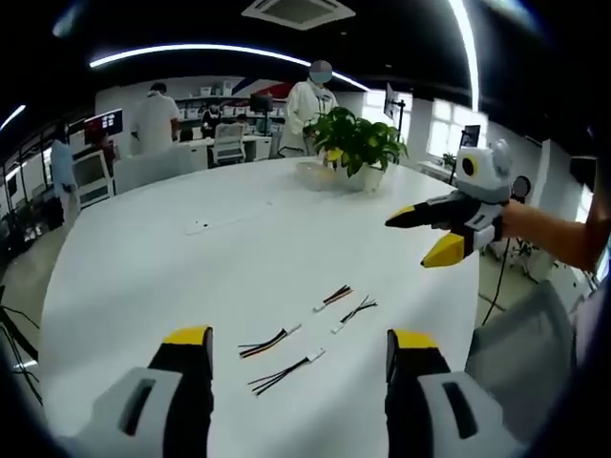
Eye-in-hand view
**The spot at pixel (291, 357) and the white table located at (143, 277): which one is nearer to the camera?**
The spot at pixel (291, 357) is the nearer one.

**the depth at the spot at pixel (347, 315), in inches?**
Somewhere near 10.7 in.

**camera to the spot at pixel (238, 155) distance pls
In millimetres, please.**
Estimated at 3291 mm.

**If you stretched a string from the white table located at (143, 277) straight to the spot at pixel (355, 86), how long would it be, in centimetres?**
~723.6 cm

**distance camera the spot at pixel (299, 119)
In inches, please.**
Around 58.2 in.

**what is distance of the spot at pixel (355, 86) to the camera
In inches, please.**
It's roughly 201.2 in from the lens.

